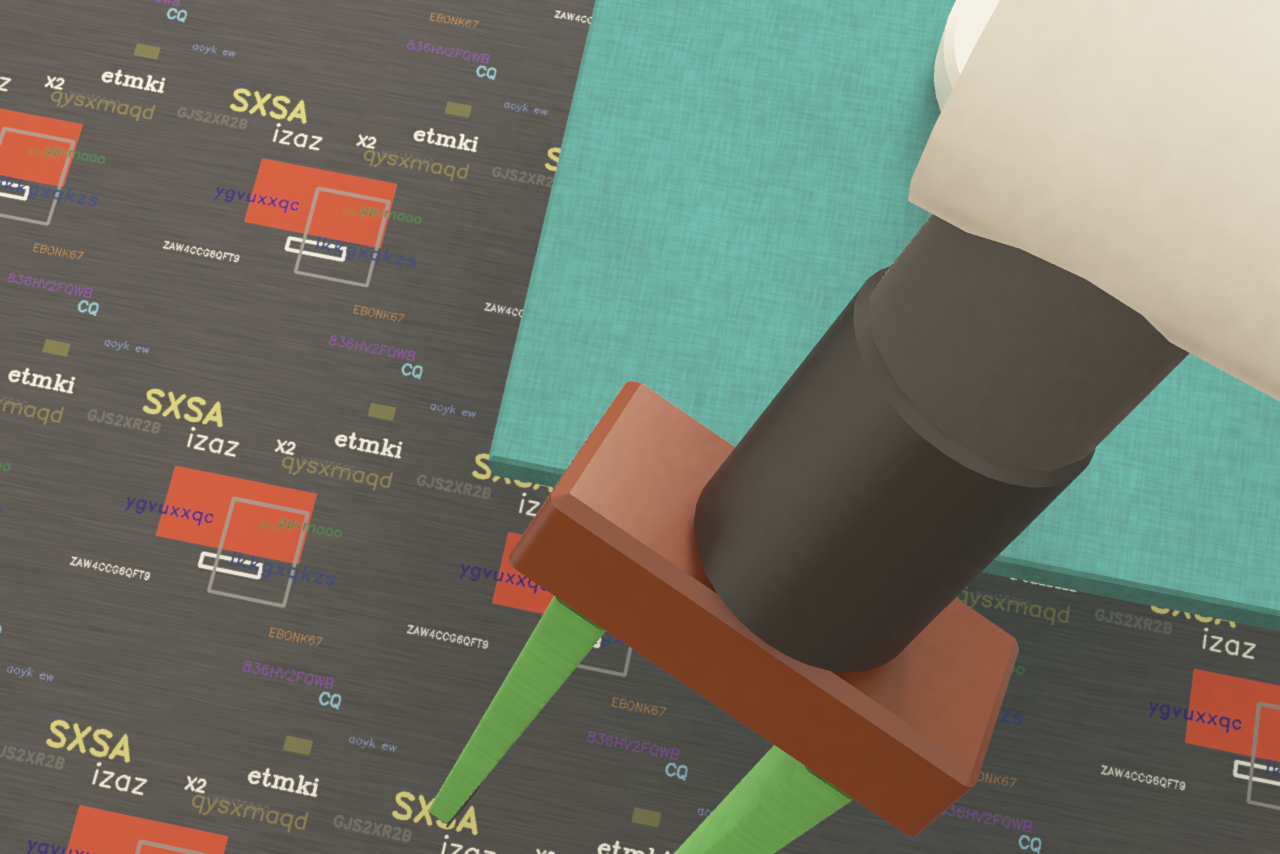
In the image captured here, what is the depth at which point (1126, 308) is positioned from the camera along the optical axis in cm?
34.5

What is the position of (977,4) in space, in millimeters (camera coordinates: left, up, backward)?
(-146, 183, -815)

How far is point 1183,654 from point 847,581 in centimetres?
134.3

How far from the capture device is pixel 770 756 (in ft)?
1.647

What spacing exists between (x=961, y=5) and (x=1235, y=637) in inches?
39.61

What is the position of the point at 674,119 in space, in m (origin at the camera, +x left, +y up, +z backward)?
(-0.015, 0.137, -0.838)

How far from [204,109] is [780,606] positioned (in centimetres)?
150.4

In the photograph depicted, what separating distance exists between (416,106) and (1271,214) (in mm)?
1554

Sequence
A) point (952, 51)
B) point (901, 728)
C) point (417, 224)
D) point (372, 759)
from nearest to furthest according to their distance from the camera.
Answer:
point (901, 728) < point (952, 51) < point (372, 759) < point (417, 224)

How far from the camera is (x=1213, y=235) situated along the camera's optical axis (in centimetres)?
32.0

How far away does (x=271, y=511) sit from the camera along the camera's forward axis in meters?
1.698

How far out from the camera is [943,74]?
2.680ft

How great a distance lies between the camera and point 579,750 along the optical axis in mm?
1638

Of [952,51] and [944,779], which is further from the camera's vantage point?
[952,51]

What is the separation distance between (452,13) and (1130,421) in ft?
3.874

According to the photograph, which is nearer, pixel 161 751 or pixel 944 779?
pixel 944 779

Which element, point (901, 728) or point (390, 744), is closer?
point (901, 728)

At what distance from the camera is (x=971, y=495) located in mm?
381

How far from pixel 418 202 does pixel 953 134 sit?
58.47 inches

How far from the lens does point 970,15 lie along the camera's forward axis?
0.814 m

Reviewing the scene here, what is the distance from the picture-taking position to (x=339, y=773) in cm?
163.2

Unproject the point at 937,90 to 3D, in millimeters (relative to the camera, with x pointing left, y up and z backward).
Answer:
(-132, 149, -833)

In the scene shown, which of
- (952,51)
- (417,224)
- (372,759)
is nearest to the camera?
(952,51)
